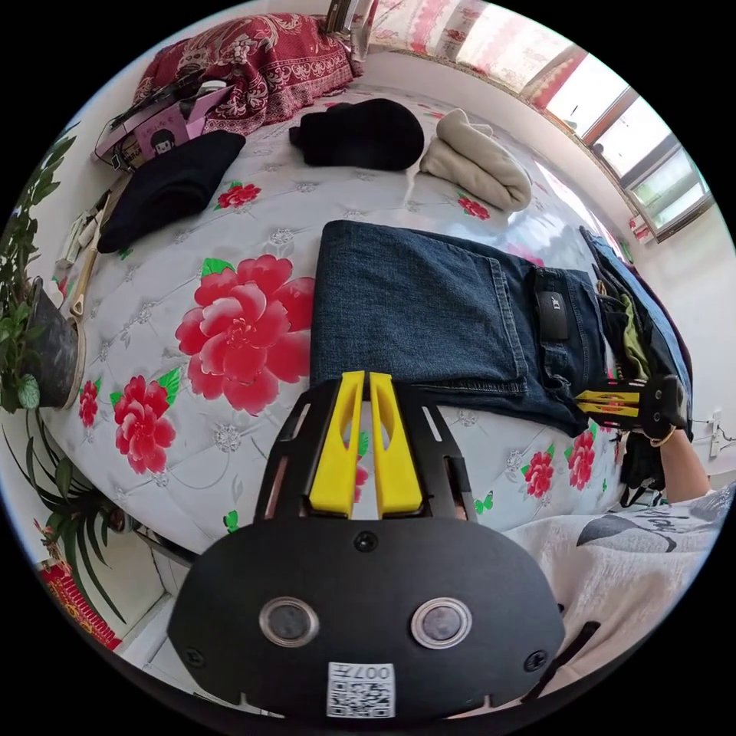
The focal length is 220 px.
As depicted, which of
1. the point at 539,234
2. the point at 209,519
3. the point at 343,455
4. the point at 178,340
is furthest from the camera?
the point at 539,234

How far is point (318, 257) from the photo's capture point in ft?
0.779

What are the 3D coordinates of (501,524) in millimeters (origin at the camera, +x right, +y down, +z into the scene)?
(195, 223, 236)

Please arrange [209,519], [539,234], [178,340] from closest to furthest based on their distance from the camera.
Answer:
1. [209,519]
2. [178,340]
3. [539,234]

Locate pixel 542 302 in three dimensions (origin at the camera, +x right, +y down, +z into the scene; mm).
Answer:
(314, -129, 306)

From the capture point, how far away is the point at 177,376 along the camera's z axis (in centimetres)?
20.3

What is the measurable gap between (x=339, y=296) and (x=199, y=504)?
29.5 cm

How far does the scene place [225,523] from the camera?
0.177 metres

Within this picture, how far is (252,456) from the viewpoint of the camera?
0.675 feet

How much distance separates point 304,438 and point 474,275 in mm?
316

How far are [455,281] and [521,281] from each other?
183 mm

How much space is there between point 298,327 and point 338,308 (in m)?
0.054

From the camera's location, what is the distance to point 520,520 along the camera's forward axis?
24.3 centimetres

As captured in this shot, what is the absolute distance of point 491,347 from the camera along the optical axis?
0.267m

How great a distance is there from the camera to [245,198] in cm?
26.3

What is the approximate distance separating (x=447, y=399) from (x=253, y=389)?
224mm

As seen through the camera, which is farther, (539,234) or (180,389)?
(539,234)

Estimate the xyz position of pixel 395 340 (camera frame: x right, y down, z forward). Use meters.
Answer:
(0.027, -0.037, 0.233)

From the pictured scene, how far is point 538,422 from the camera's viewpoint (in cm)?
28.1

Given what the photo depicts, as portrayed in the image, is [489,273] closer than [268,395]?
No

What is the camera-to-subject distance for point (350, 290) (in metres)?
0.229

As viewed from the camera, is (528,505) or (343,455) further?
(528,505)

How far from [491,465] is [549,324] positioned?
10.47 inches
